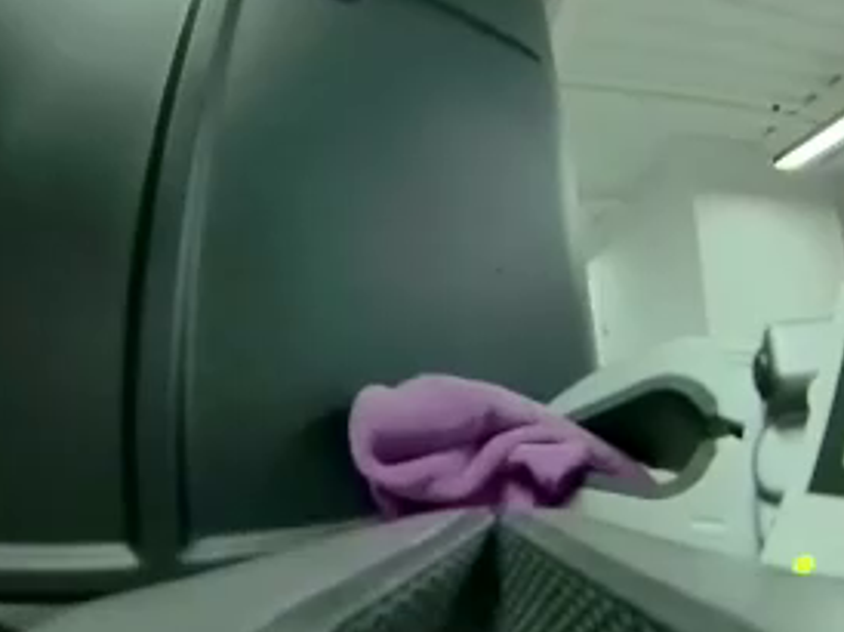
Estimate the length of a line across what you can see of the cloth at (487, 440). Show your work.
True size ≈ 9.8 cm
Edges: (349, 450), (592, 433)
Apparent size = sqrt((592 - 349)^2 + (450 - 433)^2) = 244 px
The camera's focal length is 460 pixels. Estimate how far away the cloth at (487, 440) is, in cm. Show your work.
Depth = focal length * true size / apparent size = 460 * 9.8 / 244 = 18.5 cm
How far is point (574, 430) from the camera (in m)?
0.181
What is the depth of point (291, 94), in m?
0.213
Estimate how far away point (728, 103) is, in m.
2.772
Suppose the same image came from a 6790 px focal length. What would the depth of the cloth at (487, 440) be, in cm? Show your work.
Depth = focal length * true size / apparent size = 6790 * 9.8 / 244 = 272.7 cm
